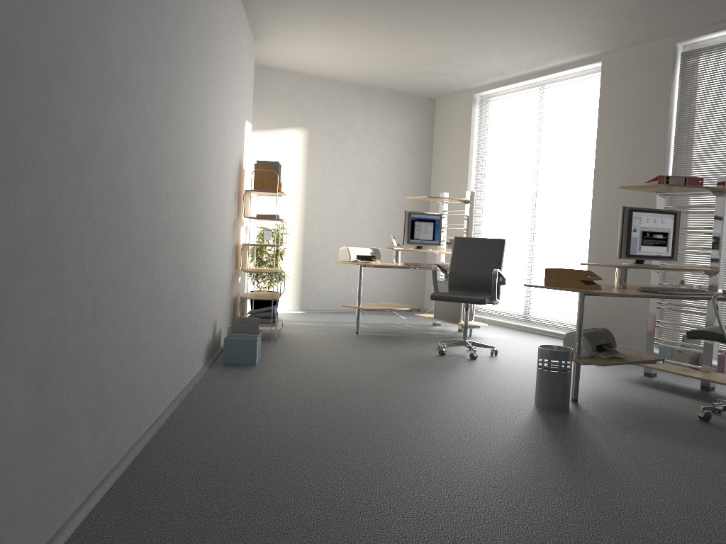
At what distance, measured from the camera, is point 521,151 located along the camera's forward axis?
24.8 feet

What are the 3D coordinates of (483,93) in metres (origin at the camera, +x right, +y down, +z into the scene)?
(1.55, -2.31, 8.13)

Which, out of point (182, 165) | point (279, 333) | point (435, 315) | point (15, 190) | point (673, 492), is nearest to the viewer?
point (15, 190)

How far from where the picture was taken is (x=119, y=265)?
2.45 meters

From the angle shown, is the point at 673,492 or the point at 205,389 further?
the point at 205,389

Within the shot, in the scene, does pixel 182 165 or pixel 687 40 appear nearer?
pixel 182 165

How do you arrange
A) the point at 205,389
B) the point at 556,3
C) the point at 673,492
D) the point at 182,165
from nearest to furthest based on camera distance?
the point at 673,492
the point at 182,165
the point at 205,389
the point at 556,3

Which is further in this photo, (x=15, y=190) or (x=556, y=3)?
(x=556, y=3)

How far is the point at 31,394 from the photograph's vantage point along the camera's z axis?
1734mm

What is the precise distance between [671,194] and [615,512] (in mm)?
3274

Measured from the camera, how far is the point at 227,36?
482 centimetres

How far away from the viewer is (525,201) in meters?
7.61

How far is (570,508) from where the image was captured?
2.39 meters

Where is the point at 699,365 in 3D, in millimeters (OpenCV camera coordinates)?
(2770, 773, 5177)

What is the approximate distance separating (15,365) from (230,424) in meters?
1.69

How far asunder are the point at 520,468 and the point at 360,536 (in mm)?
1008

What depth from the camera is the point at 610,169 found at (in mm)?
6362

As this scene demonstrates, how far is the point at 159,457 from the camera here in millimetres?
2712

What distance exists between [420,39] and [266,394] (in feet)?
13.3

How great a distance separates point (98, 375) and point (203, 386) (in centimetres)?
175

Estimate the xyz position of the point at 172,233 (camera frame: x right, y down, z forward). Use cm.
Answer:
(-100, -20, 331)

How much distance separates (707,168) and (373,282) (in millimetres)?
4300

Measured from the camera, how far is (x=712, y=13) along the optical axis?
5.19m
